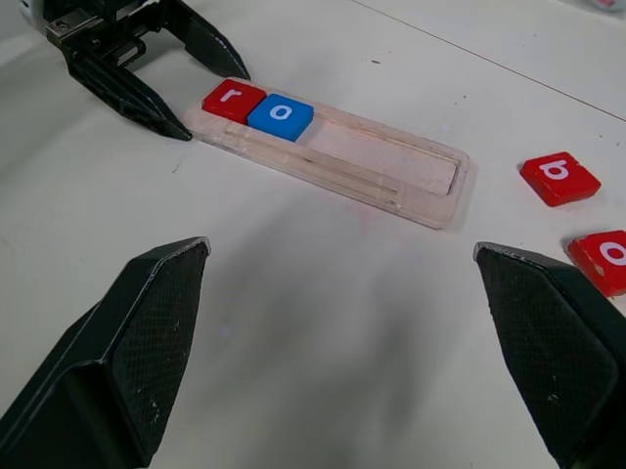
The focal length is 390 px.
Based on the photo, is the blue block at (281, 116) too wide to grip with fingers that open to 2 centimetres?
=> Yes
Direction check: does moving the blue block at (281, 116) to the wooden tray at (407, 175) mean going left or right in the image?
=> right
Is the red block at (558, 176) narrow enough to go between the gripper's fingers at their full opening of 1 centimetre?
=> No
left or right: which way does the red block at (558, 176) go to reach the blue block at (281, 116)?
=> left
